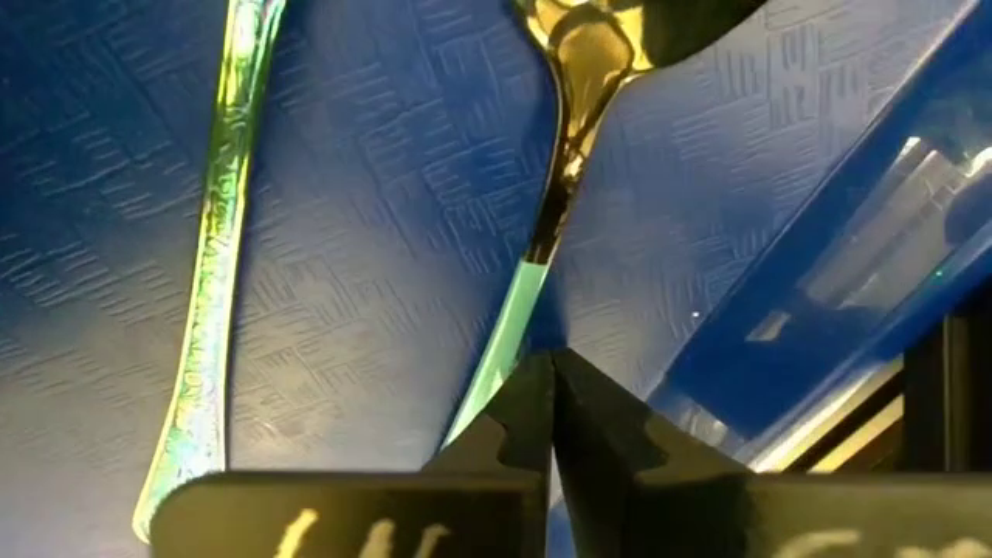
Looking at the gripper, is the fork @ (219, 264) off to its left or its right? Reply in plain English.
Confirmed: left.

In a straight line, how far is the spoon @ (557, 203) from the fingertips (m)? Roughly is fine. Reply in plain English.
The fingertips are 0.04 m from the spoon @ (557, 203).

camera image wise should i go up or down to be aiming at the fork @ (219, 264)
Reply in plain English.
Up, as the camera sees it.

